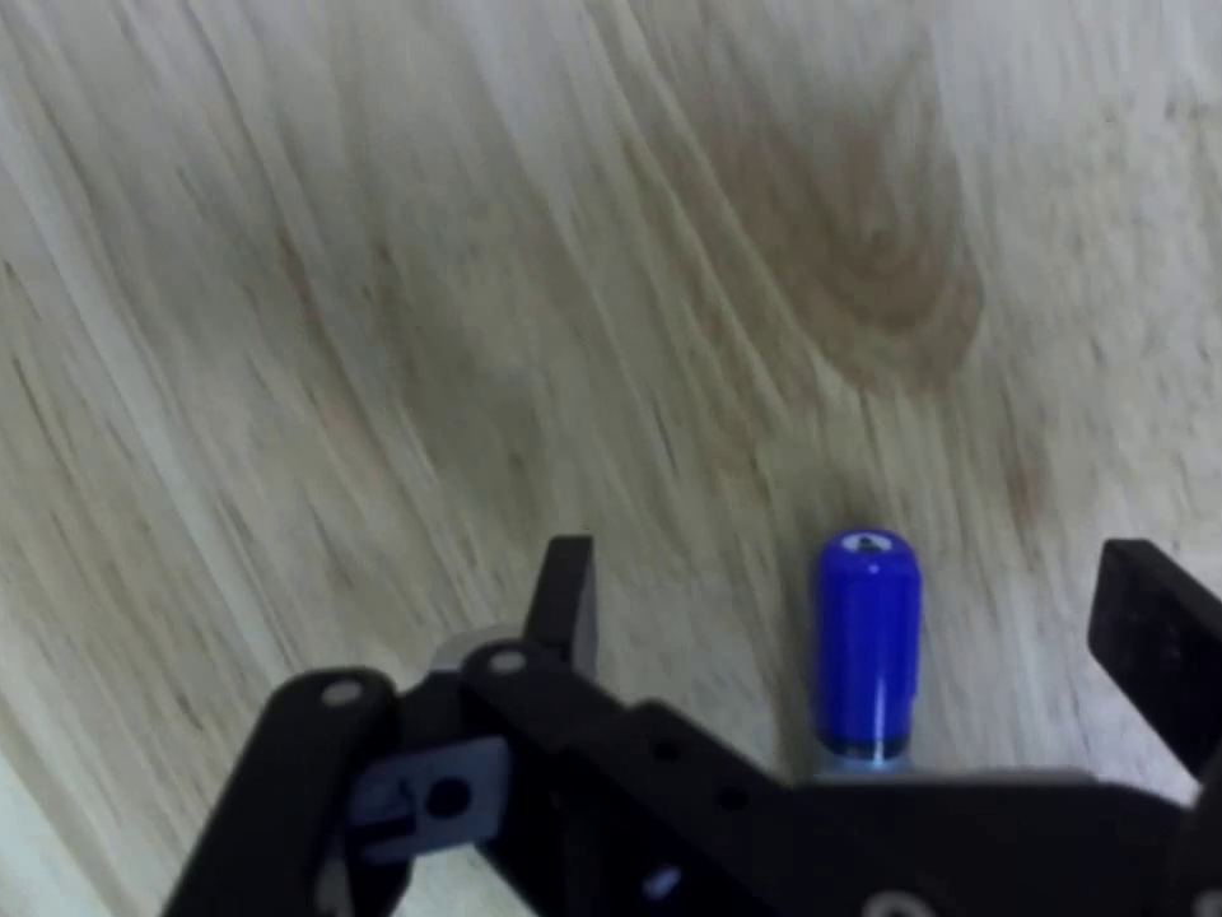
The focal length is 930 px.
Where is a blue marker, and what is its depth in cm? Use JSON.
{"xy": [866, 562], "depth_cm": 16.1}
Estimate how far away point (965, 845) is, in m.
0.088
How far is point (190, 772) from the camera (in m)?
0.185
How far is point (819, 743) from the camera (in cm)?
17.5
